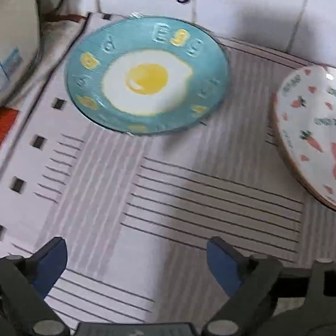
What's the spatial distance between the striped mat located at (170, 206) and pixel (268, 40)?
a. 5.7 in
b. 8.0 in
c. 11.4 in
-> c. 11.4 in
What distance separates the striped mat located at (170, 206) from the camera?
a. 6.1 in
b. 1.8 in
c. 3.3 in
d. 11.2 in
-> d. 11.2 in
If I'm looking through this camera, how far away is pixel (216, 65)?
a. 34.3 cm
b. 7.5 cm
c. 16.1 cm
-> a. 34.3 cm
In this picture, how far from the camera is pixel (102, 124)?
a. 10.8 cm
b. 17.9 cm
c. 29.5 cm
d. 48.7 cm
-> c. 29.5 cm
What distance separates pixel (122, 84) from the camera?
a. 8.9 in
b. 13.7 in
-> b. 13.7 in
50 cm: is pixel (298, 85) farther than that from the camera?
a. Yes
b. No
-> b. No
